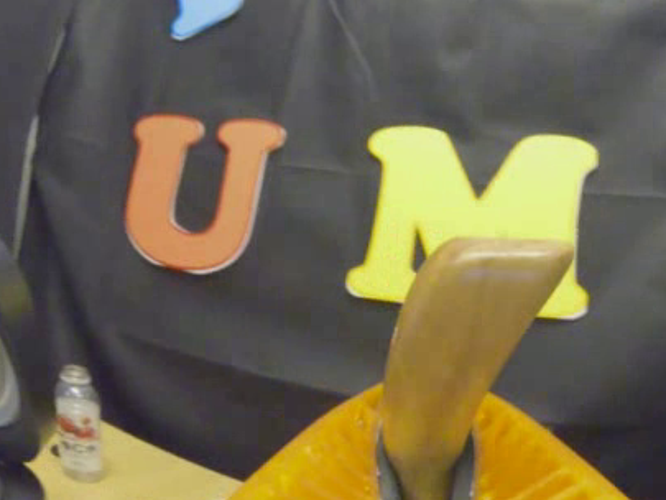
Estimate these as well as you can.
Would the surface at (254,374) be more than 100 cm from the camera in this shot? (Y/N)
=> N
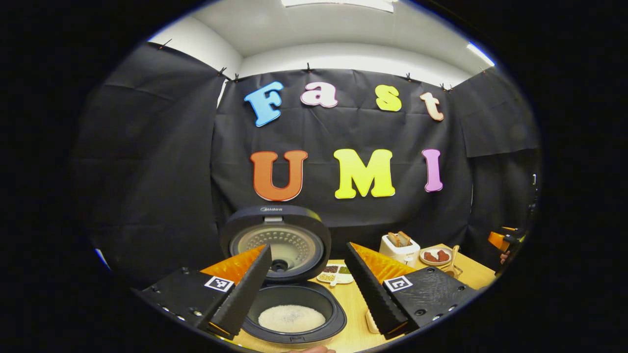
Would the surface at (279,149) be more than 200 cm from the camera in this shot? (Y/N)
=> N
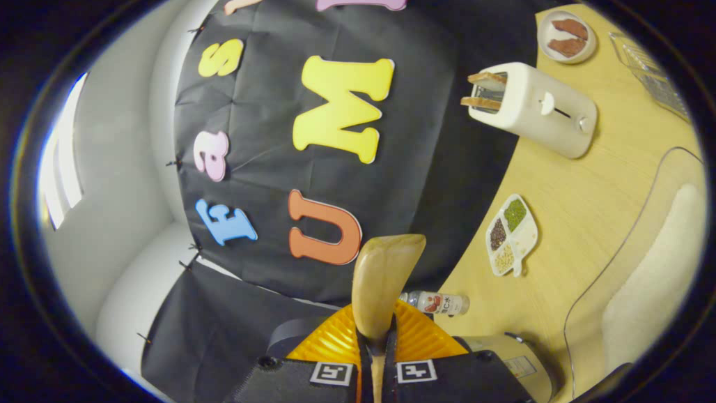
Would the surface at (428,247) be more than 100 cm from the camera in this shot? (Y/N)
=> N
